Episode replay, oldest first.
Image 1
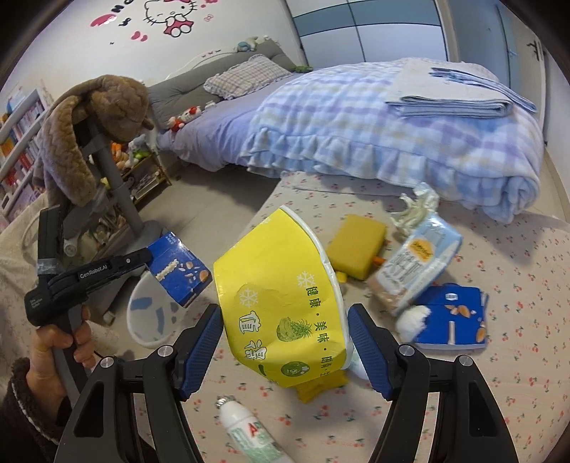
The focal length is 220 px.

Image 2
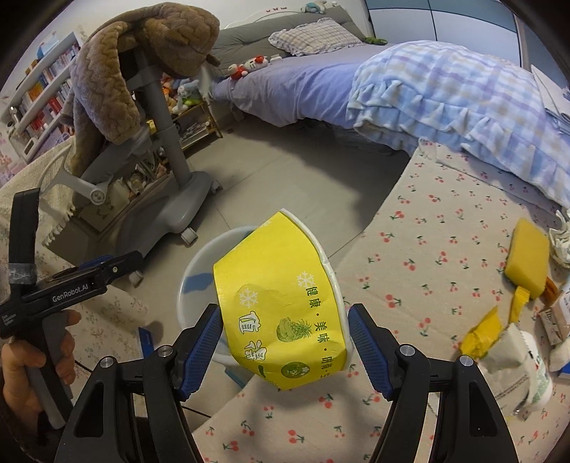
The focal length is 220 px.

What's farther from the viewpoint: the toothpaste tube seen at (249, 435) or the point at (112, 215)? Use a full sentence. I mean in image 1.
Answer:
When the toothpaste tube seen at (249, 435) and the point at (112, 215) are compared by camera distance, the farther is the point at (112, 215).
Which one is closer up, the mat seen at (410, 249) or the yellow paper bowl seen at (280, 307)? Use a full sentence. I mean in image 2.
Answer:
The mat seen at (410, 249) and the yellow paper bowl seen at (280, 307) differ in depth, and the closer of them is the yellow paper bowl.
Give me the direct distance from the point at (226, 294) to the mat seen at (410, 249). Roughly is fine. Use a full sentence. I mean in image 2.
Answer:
From the point at (226, 294) to the mat seen at (410, 249) it is 20 cm.
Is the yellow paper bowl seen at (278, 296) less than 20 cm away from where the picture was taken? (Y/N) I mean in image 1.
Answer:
Y
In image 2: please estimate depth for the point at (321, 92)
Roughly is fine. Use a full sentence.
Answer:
The camera's distance to the point at (321, 92) comes out to 55 cm.
